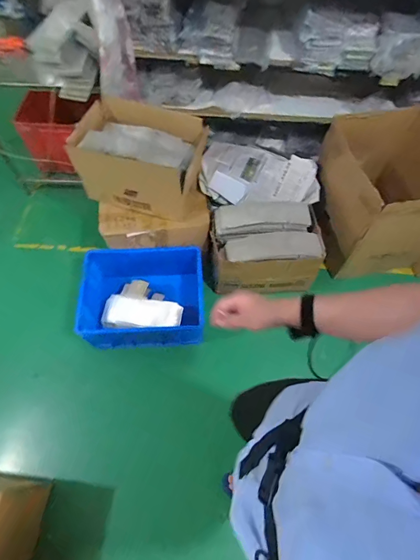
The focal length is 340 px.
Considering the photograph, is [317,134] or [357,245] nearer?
[357,245]

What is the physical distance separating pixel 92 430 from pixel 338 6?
2503 mm

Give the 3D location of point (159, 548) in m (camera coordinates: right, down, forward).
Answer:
(-0.196, 1.041, 1.309)

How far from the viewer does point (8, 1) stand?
1910 millimetres

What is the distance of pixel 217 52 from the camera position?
1.636 m

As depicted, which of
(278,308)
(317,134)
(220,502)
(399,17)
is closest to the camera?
(278,308)

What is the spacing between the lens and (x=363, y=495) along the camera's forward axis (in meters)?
0.256

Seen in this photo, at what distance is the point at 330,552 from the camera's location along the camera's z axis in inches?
10.28

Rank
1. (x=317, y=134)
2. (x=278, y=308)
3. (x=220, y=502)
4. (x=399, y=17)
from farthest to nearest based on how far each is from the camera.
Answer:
1. (x=317, y=134)
2. (x=399, y=17)
3. (x=220, y=502)
4. (x=278, y=308)

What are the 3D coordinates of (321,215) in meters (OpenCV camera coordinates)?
(0.645, -0.373, 1.952)

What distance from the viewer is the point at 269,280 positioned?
72.29 inches

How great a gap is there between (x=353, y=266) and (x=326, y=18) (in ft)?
4.107

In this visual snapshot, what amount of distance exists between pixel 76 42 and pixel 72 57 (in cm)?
6.1

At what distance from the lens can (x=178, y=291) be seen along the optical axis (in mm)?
1855

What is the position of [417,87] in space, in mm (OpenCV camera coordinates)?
(1217, -1128, 1982)

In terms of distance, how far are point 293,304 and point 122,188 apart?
1185mm

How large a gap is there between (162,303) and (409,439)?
145.8 centimetres

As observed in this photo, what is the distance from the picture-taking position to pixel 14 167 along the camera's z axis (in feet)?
7.265

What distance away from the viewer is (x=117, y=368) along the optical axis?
207.0cm

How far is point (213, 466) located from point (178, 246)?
1027 millimetres

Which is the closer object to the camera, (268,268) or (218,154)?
(268,268)

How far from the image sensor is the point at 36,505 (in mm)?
1122

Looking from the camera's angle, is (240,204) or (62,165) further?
(62,165)
